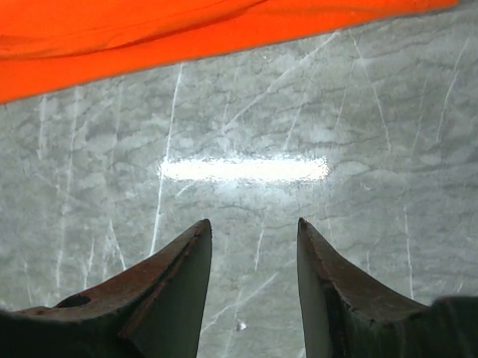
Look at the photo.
jaw tip to the orange cloth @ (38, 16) distance - 8.4 inches.
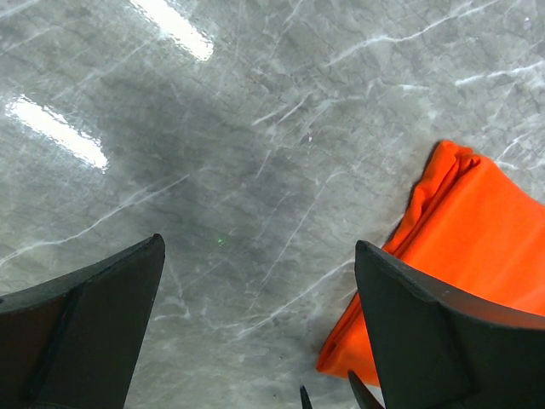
jaw tip to the cloth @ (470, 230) distance - 7.7 inches.
